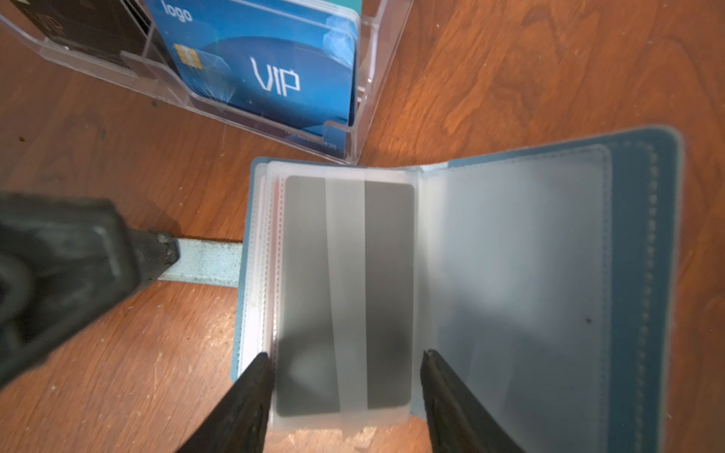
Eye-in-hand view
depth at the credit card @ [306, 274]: 97 mm
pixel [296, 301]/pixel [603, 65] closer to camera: Pixel [296, 301]
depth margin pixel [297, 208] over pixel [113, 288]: 51 mm
